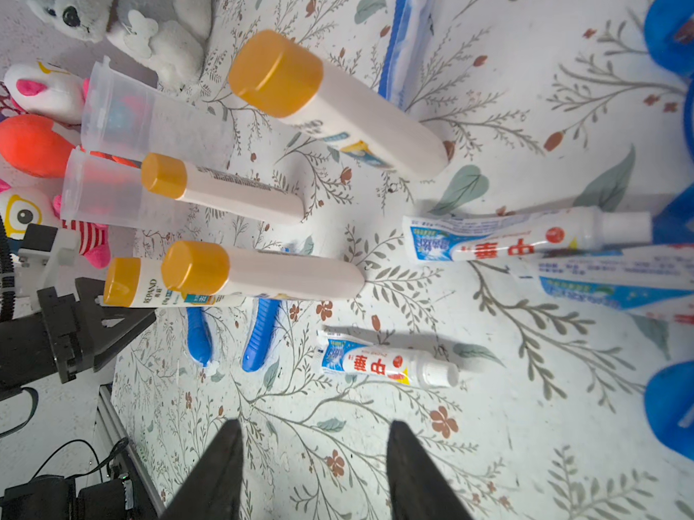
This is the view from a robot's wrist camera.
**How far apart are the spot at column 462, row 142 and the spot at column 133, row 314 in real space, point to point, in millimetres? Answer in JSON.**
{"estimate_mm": 309}

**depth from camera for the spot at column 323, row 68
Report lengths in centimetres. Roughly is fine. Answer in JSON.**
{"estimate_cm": 12}

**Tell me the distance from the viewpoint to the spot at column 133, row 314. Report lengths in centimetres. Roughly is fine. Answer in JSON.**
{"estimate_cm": 31}

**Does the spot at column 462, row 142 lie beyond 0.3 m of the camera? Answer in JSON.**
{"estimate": false}

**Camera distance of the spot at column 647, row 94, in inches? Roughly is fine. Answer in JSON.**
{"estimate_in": 6}

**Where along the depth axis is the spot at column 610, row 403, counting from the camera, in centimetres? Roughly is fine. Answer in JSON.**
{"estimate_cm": 14}

